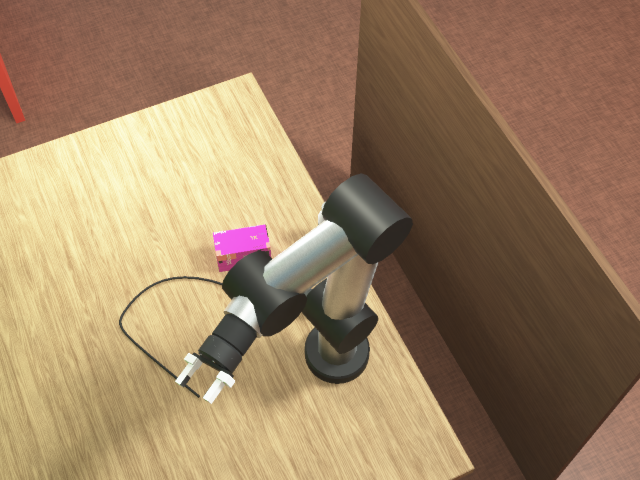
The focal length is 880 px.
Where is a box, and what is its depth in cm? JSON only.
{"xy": [239, 244], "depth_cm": 197.1}
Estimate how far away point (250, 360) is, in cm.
190.7
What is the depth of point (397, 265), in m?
2.842
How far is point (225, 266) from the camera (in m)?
2.002
